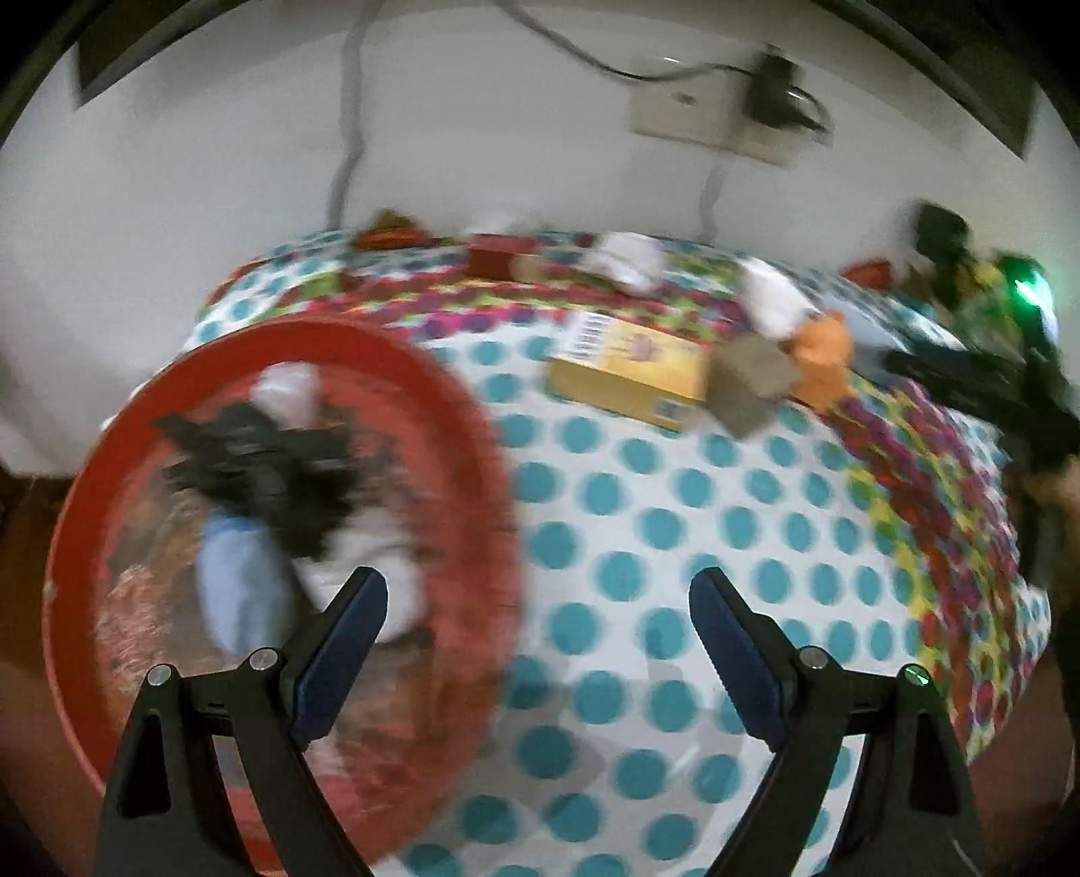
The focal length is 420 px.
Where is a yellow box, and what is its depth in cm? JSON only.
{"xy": [609, 363], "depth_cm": 22.2}
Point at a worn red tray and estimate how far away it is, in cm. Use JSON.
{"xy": [395, 766], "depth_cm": 13.0}
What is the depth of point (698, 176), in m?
0.317
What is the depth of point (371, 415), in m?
0.235
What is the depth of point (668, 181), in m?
0.324
